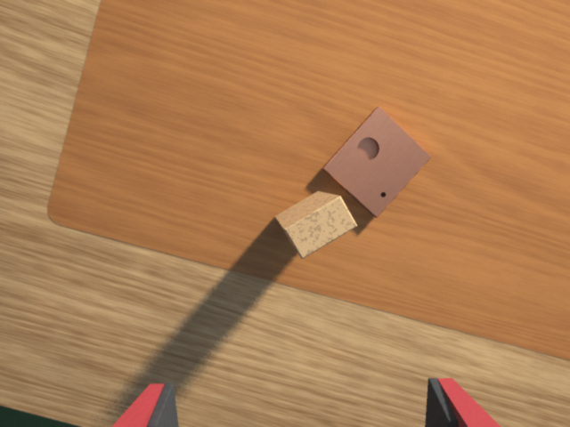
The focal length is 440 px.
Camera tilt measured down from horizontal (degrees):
83
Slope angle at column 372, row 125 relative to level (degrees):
0
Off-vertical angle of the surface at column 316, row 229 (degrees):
90
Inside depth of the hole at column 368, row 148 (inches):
0.2
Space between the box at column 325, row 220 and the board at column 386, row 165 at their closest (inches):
0.6
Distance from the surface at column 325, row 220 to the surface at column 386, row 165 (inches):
4.0
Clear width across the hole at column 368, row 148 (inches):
0.7
